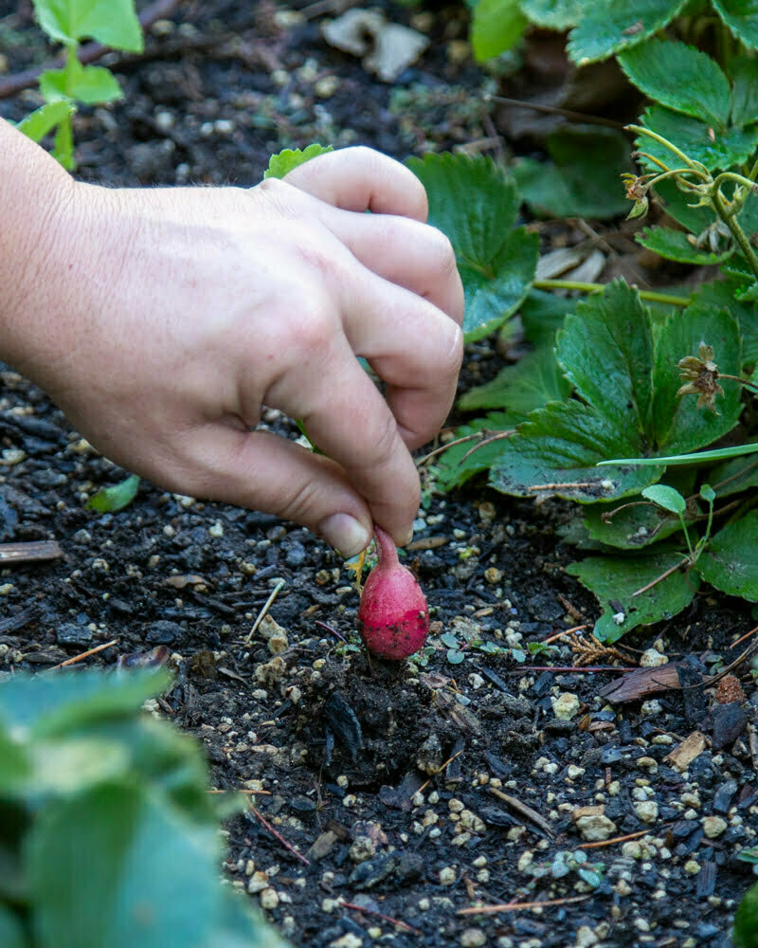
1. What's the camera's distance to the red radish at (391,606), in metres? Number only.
0.470
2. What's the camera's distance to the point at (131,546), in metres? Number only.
0.557
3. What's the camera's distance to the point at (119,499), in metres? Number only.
0.572
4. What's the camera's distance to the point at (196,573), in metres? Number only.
0.548
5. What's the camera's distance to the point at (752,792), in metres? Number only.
0.456
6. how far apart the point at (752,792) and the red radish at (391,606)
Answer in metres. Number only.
0.119
